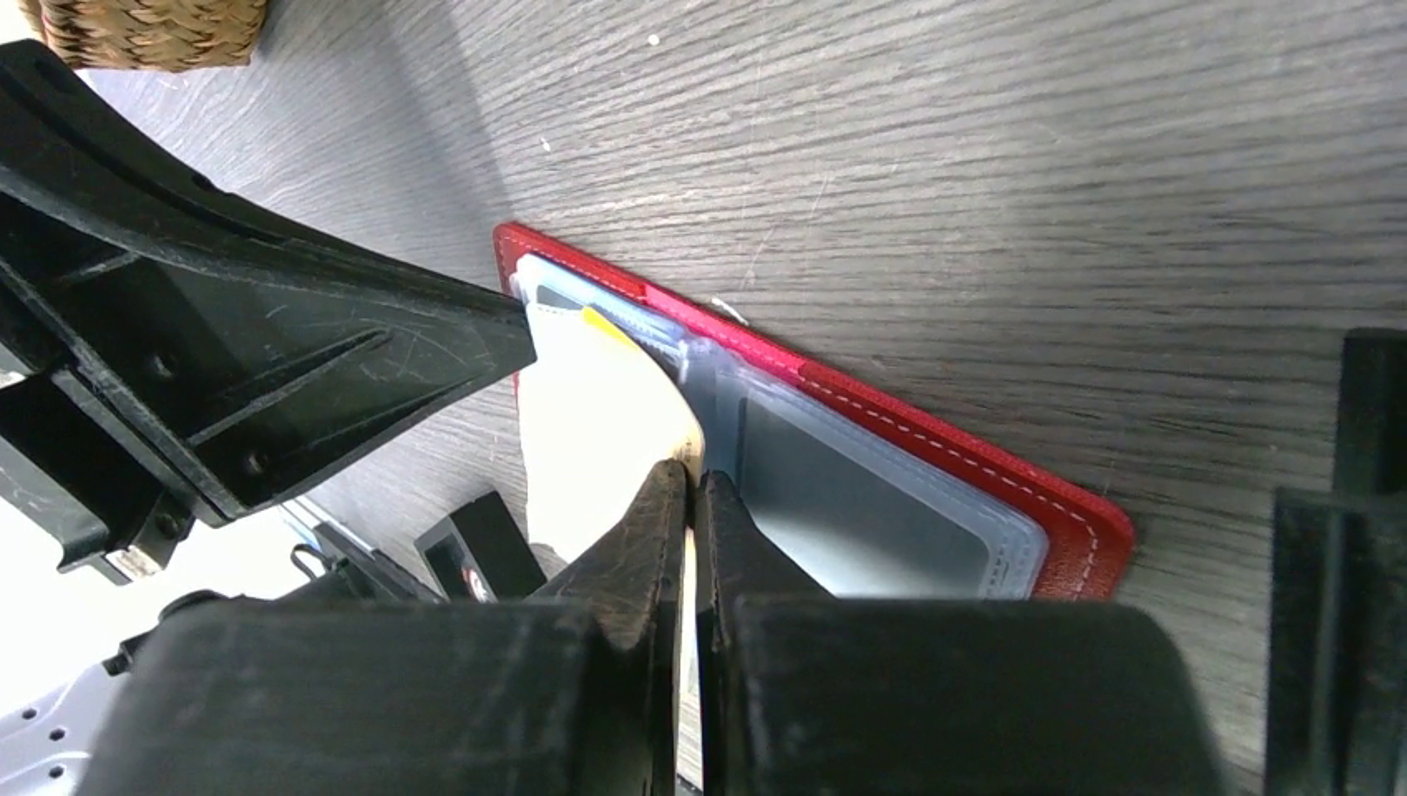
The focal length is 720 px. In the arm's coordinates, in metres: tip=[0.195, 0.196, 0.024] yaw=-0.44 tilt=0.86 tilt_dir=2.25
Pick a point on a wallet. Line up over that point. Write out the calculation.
Wallet: pixel (778, 405)
Going straight down, the gripper lands at: (740, 454)
Error right in the image ≈ 0.014 m
Error up in the image ≈ 0.021 m
Image right, in the arm's axes = (cos(yaw), sin(yaw)) = (cos(-0.44), sin(-0.44)) = (0.905, -0.426)
Image up, in the arm's axes = (-sin(yaw), cos(yaw)) = (0.426, 0.905)
Move = error right × image right + error up × image up = 0.014 × (0.905, -0.426) + 0.021 × (0.426, 0.905) = (0.022, 0.013) m
Target = tip + move = (0.195, 0.196) + (0.022, 0.013) = (0.217, 0.209) m
Distance to move = √(0.022² + 0.013²) = 0.026 m
Already lined up (within 0.02 m)? 0.026 ≥ 0.02, so no
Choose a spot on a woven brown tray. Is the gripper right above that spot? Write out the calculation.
Woven brown tray: pixel (90, 42)
Going straight down, the gripper lands at: (740, 454)
Error right in the image ≈ -0.208 m
Error up in the image ≈ 0.072 m
Image right, in the arm's axes = (cos(yaw), sin(yaw)) = (cos(-0.44), sin(-0.44)) = (0.905, -0.426)
Image up, in the arm's axes = (-sin(yaw), cos(yaw)) = (0.426, 0.905)
Move = error right × image right + error up × image up = -0.208 × (0.905, -0.426) + 0.072 × (0.426, 0.905) = (-0.158, 0.154) m
Target = tip + move = (0.195, 0.196) + (-0.158, 0.154) = (0.037, 0.350) m
Distance to move = √((-0.158)² + 0.154²) = 0.221 m
Lined up (within 0.02 m)? 0.221 ≥ 0.02, so no
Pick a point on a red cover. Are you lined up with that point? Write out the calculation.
Red cover: pixel (1087, 526)
Going straight down, the gripper lands at: (740, 454)
Error right in the image ≈ 0.069 m
Error up in the image ≈ 0.023 m (as if seen from straight overhead; perspective puts the point's pixel below the landing spot)
Image right, in the arm's axes = (cos(yaw), sin(yaw)) = (cos(-0.44), sin(-0.44)) = (0.905, -0.426)
Image up, in the arm's axes = (-sin(yaw), cos(yaw)) = (0.426, 0.905)
Move = error right × image right + error up × image up = 0.069 × (0.905, -0.426) + 0.023 × (0.426, 0.905) = (0.072, -0.009) m
Target = tip + move = (0.195, 0.196) + (0.072, -0.009) = (0.267, 0.187) m
Distance to move = √(0.072² + (-0.009)²) = 0.073 m
Lined up (within 0.02 m)? 0.073 ≥ 0.02, so no
